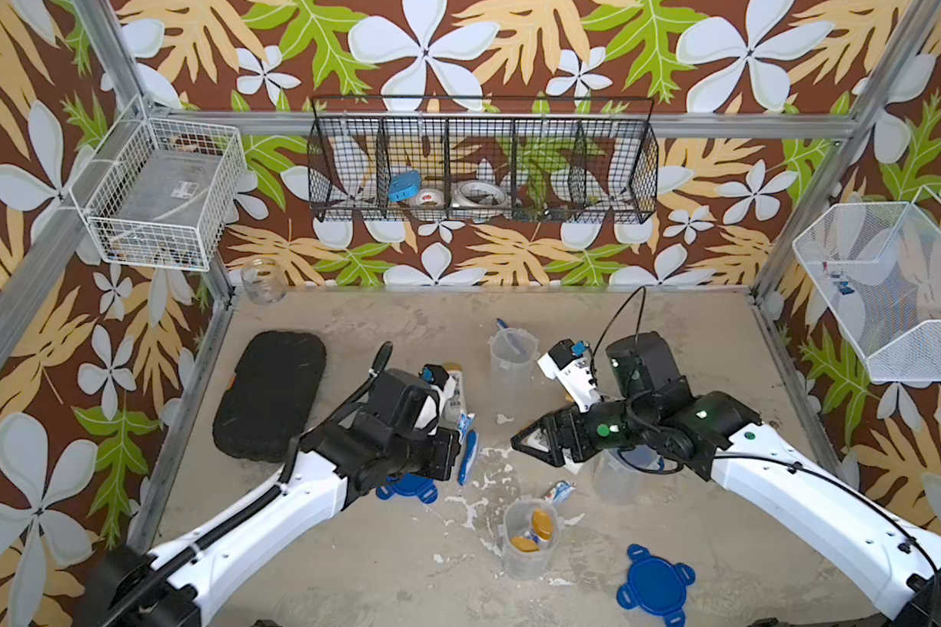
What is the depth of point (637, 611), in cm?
81.9
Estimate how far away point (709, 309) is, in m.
1.21
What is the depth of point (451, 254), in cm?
120.4
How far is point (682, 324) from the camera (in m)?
1.19
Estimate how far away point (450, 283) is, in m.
1.27
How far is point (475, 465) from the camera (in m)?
0.97
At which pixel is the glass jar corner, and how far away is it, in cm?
(265, 280), 124.0 cm
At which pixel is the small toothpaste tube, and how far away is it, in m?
(562, 490), 0.931 m
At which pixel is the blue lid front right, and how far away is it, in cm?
(657, 585), 84.0 cm
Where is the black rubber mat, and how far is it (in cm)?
(266, 406), 96.4 cm
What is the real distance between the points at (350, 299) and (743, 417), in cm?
86.2
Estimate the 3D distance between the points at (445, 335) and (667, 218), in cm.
50.6
